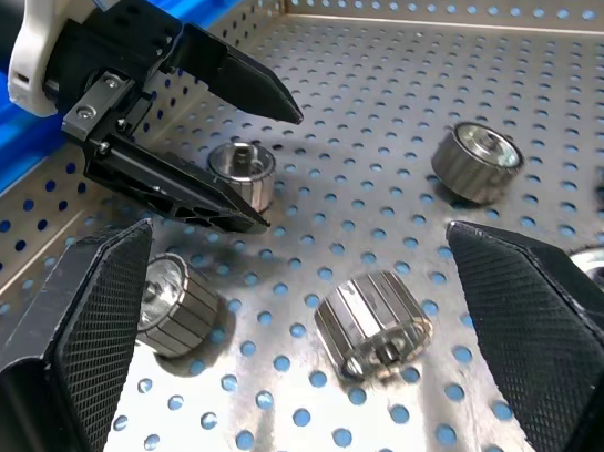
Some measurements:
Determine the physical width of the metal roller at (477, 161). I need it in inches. 1.3 in
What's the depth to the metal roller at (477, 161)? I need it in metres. 0.195 m
